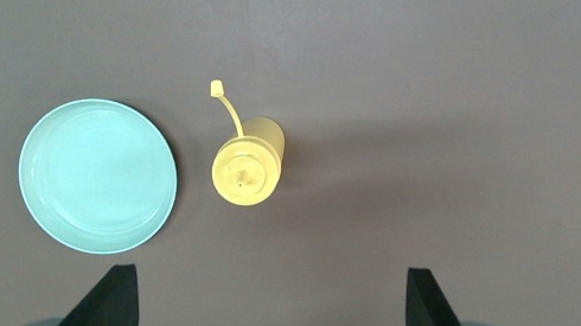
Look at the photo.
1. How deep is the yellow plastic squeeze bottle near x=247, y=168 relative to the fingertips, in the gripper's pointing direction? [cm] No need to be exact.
25
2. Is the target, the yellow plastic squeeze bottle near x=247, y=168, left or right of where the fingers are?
left
